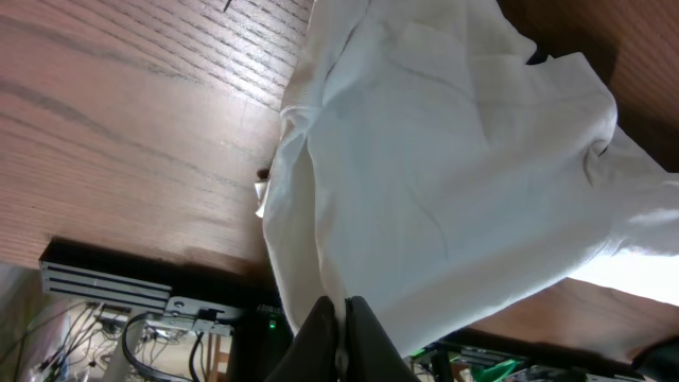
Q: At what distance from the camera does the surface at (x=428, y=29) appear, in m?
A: approx. 0.183 m
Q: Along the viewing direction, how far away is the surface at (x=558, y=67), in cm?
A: approx. 19.8 cm
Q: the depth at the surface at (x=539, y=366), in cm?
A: approx. 50.7 cm
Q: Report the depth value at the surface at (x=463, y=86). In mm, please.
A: approx. 205 mm
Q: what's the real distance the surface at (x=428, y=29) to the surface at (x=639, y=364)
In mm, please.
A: approx. 711 mm
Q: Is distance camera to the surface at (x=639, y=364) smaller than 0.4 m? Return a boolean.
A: false
